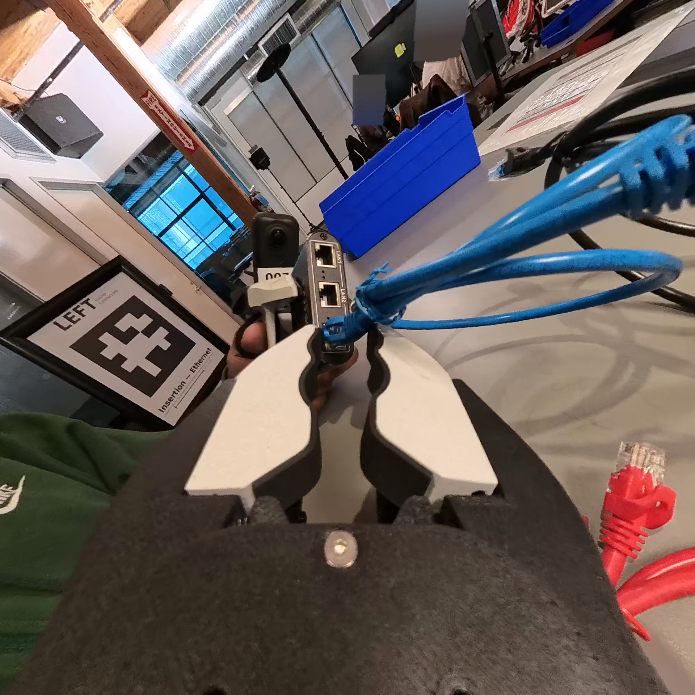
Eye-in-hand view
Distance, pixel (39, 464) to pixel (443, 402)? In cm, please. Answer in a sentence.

A straight line from pixel (39, 464) to pixel (443, 402) would be 44.7 centimeters long.

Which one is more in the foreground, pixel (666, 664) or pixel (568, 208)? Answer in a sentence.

In this photo, of pixel (666, 664) and pixel (568, 208), the one closer to the camera is pixel (568, 208).

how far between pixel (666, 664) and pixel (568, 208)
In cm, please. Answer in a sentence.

The vector from pixel (666, 664) to pixel (568, 208) has a length of 13.9 centimeters.

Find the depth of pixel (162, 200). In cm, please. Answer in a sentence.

Judging by eye, pixel (162, 200) is 452.9 centimeters from the camera.

